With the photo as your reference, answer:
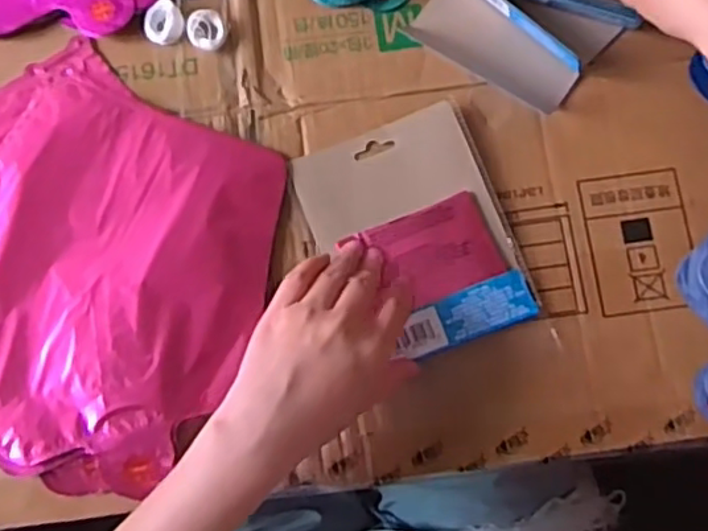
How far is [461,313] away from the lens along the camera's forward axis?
1.549 feet

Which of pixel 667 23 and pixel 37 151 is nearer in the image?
pixel 667 23

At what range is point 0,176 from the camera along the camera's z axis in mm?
496

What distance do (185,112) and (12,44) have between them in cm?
13.2

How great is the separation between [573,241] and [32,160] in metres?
0.358

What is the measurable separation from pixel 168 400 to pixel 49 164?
17.6 centimetres

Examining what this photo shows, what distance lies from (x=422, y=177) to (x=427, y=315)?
0.091 m

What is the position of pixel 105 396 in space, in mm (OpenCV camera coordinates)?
(-150, 79, 457)

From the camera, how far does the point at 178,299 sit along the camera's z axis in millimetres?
468

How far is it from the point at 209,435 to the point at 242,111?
224 millimetres

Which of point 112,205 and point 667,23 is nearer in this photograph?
point 667,23

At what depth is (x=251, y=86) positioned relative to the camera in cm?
51.4

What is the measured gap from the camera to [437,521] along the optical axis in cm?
61.7

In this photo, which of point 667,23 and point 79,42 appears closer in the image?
point 667,23

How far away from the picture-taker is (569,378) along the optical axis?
0.475 metres

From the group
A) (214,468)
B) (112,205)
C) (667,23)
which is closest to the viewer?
(214,468)

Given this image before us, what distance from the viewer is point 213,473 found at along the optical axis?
0.382m

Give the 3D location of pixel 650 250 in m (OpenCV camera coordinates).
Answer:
(0.193, -0.010, 0.491)

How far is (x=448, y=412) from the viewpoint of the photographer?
1.545 ft

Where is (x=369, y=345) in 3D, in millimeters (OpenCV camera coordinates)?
(8, 44, 413)

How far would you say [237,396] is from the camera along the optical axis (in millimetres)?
402

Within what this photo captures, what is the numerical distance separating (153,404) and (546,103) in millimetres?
319

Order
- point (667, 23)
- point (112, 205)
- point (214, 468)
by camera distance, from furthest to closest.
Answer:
point (112, 205)
point (667, 23)
point (214, 468)
